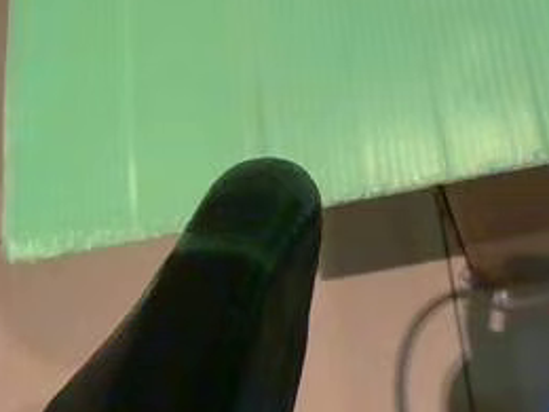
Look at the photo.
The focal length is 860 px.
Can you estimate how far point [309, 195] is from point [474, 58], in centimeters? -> 14.3 centimetres
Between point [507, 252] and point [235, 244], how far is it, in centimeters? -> 51.9 centimetres
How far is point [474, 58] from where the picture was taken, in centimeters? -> 22.8 centimetres
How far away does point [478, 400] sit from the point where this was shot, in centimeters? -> 66.0 centimetres
